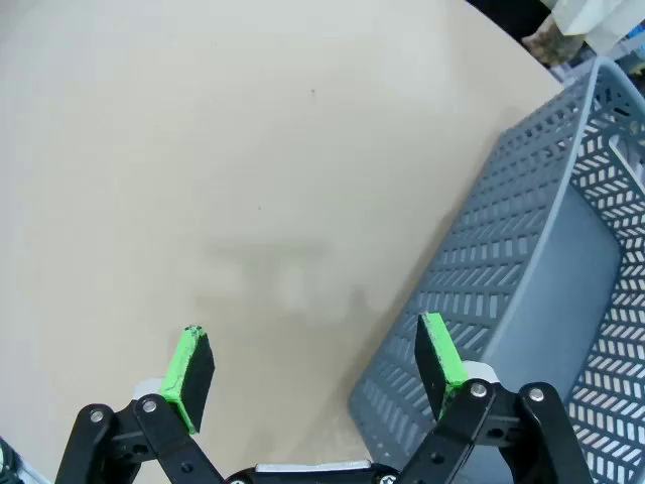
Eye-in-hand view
range to point 362,97: 26.9 centimeters.
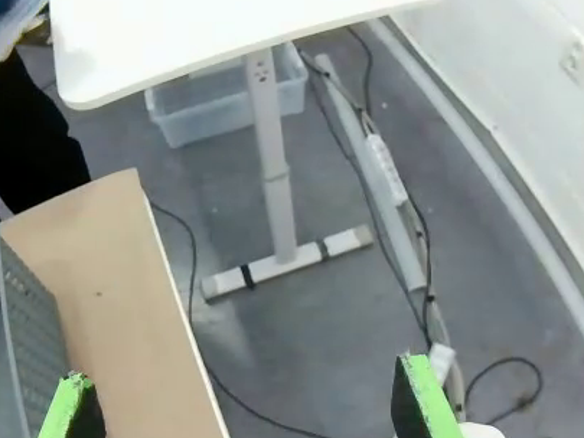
range to point 176,203: 164.3 centimeters.
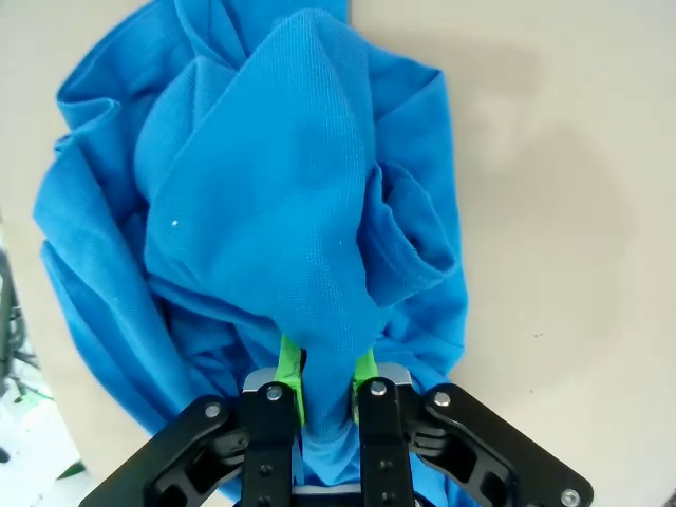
range to point 579,381: 16.4 centimeters.
